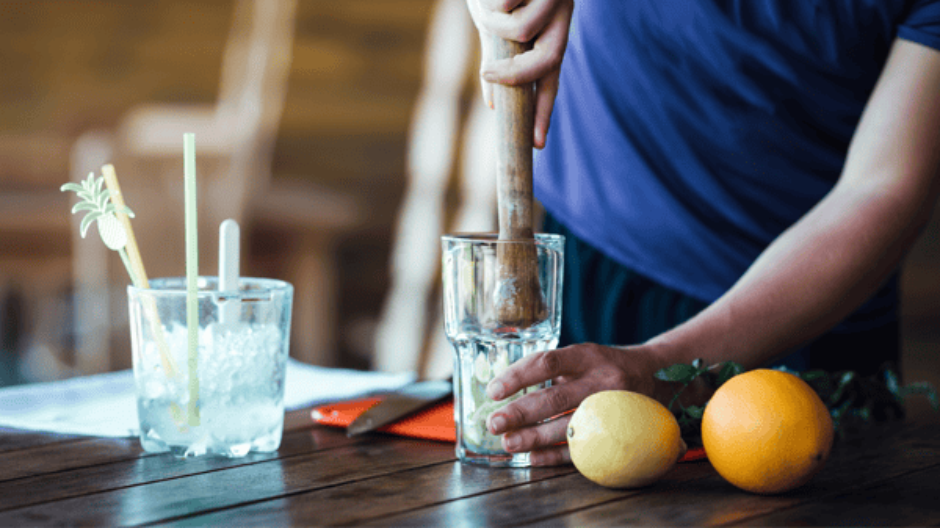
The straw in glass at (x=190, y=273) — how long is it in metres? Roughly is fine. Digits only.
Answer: 0.19
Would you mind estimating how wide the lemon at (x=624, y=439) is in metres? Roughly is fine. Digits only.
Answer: 0.06
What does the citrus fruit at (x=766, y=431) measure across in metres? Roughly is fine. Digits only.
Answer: 0.08
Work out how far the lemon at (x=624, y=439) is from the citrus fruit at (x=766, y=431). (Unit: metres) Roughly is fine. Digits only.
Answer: 0.09
